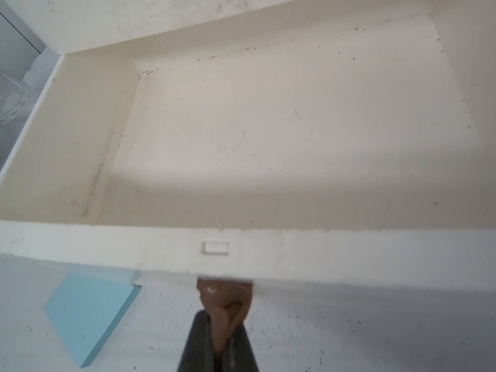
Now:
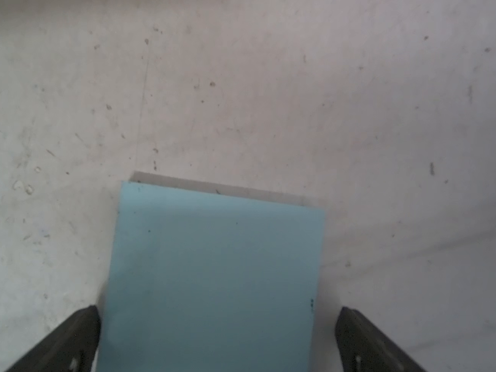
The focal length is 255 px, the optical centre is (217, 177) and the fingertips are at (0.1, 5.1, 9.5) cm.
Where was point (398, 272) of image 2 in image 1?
out of view
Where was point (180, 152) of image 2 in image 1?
[337, 359]
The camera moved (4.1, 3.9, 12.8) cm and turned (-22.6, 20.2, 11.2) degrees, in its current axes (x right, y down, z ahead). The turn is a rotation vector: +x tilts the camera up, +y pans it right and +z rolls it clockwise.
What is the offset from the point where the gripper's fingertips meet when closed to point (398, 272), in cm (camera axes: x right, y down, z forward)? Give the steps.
Same point in image 1: out of view, so can't triangulate
Depth ≈ 9.8 cm
Right of the camera ≈ 7.0 cm
Down from the camera ≈ 3.4 cm
From the fingertips = (right, down, depth) - fingertips = (7.0, 3.4, 9.8) - (0.1, 5.1, 9.5) = (6.9, -1.7, 0.3) cm
Would closing now pinch that exact spot? no
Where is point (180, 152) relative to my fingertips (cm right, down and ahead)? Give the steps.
Same point in image 1: (337, 359)
Lens distortion: small
Without the rotation = (337, 359) rotated by (22.6, -20.2, -11.2) degrees = (246, 214)
Parallax in x = 246 - 180 = 66 px
Pixels from centre = 246 - 217 = 29 px
Depth = (focal length × move right - pixels from centre × move ahead) / parallax = (255 × 4.1 - 29 × 12.8) / 66 = (1045.5 - 371.2) / 66 = 674.3 / 66 = 10.2 cm
Right of the camera = (x - centre x) × depth / focal length = (180 - 217) × 10.2 / 255 = -1.5 cm
Down from the camera = (y - centre y) × depth / focal length = (152 - 177) × 10.2 / 255 = -1.0 cm
From the fingertips = (right, down, depth) - fingertips = (-1.5, -1.0, 10.2) - (0.1, 5.1, 9.5) = (-1.6, -6.1, 0.7) cm
Would closing now pinch that exact spot? no
